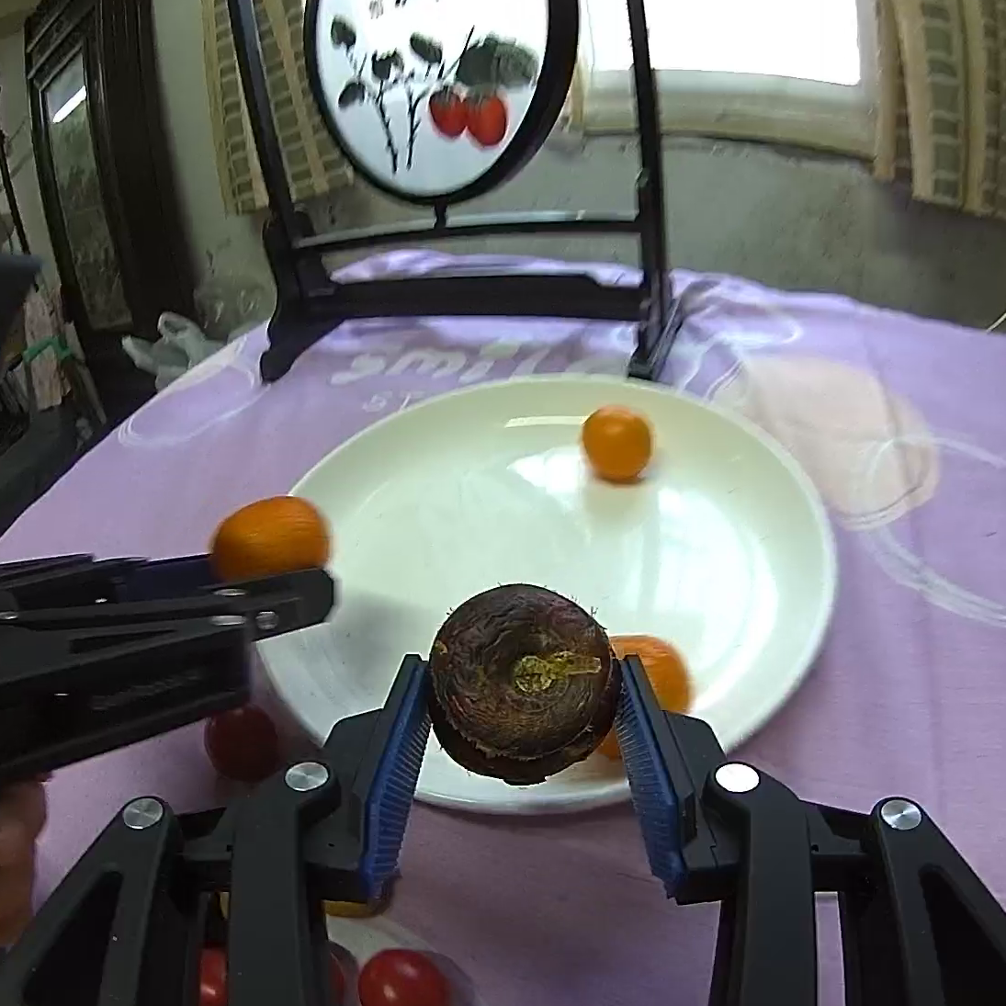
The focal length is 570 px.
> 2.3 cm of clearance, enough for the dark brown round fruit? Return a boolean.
False
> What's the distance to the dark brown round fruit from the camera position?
10.4 cm.
